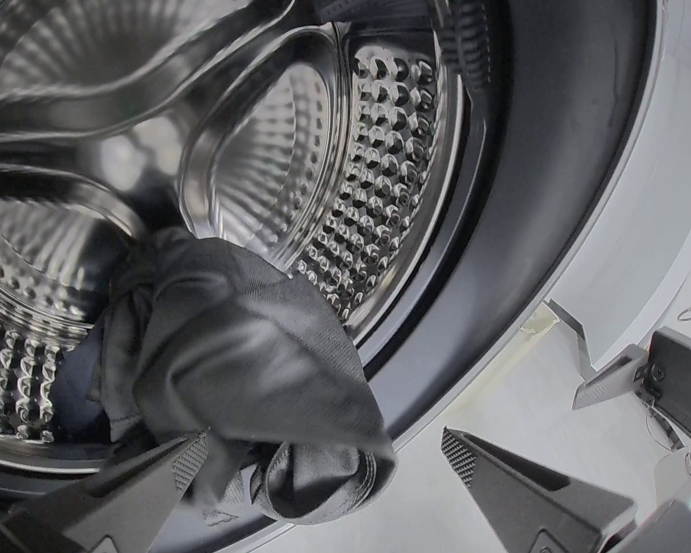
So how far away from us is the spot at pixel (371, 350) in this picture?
Seen from the camera, the spot at pixel (371, 350) lies at a depth of 0.190 metres.
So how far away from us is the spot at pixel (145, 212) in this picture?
Seen from the camera, the spot at pixel (145, 212) lies at a depth of 0.215 metres.
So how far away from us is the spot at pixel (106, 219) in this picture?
Seen from the camera, the spot at pixel (106, 219) lies at a depth of 0.192 metres.
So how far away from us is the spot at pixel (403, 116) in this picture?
Seen from the camera, the spot at pixel (403, 116) lies at a depth of 0.255 metres.
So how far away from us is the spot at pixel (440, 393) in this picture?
Seen from the camera, the spot at pixel (440, 393) lies at a depth of 0.156 metres.
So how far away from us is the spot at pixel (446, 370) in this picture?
Seen from the camera, the spot at pixel (446, 370) lies at a depth of 0.157 metres.
